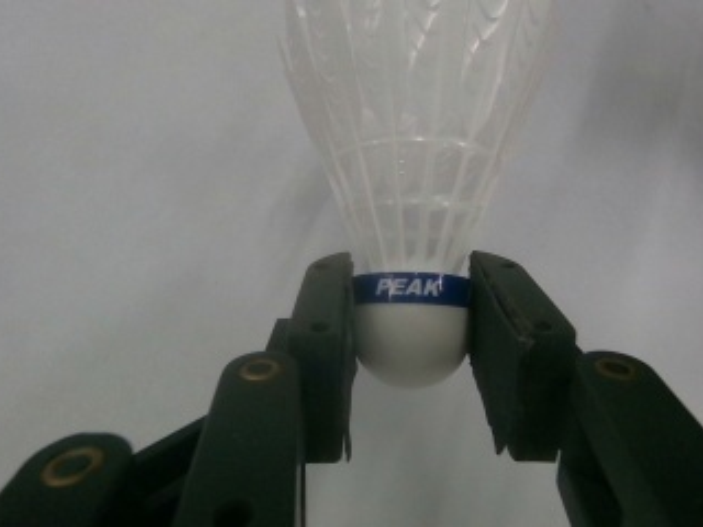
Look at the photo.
Query: Camera-wise, the point at (264, 216) or the shuttlecock at (416, 143), which is closer?
Result: The shuttlecock at (416, 143)
Query: Can you tell me whether the point at (642, 326) or the point at (429, 268) is closer to the camera?
Result: The point at (429, 268)
Query: Find the distance between the point at (625, 253) and the camera.
Result: 19.1 cm
Query: Please compare the point at (425, 222) and the point at (218, 113) and say which is nearer to the camera.
Result: The point at (425, 222)
Query: depth of the point at (315, 337)
Result: 7.3 cm
